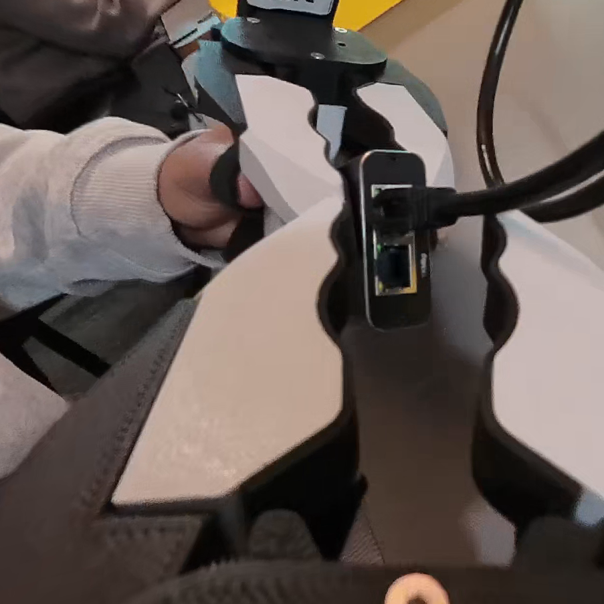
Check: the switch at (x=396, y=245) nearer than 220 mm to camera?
Yes
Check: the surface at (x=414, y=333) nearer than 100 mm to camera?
No
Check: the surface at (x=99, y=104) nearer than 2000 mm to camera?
Yes
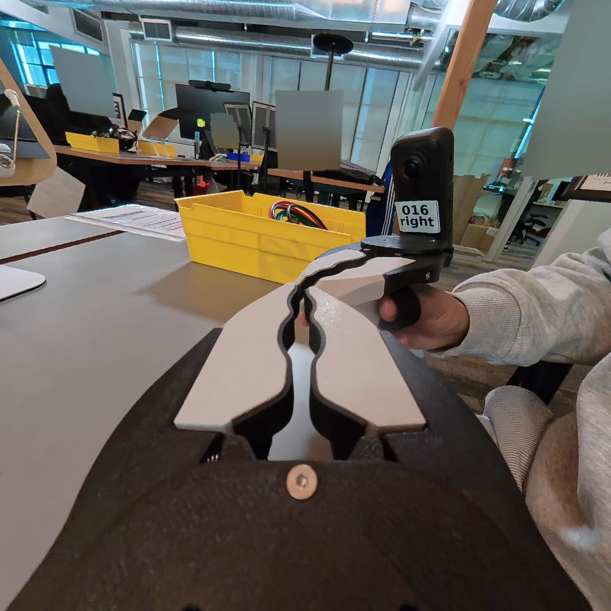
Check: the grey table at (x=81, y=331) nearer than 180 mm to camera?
No
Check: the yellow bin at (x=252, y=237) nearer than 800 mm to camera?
Yes
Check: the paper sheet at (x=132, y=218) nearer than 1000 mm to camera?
Yes
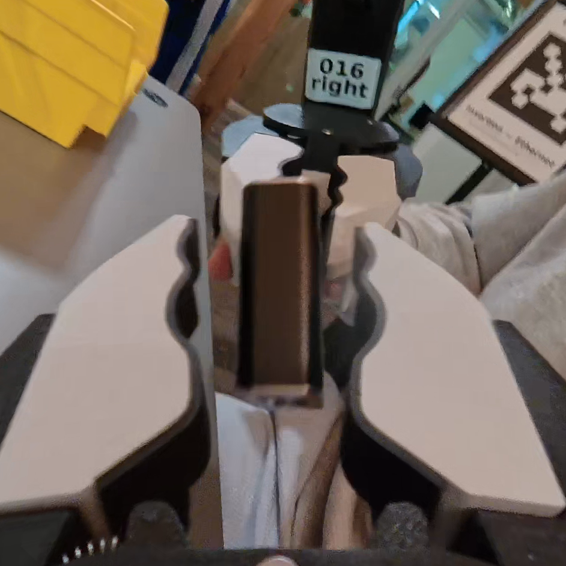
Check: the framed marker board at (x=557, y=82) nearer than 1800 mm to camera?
Yes
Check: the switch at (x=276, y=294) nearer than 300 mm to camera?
Yes
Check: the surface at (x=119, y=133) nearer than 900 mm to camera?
Yes
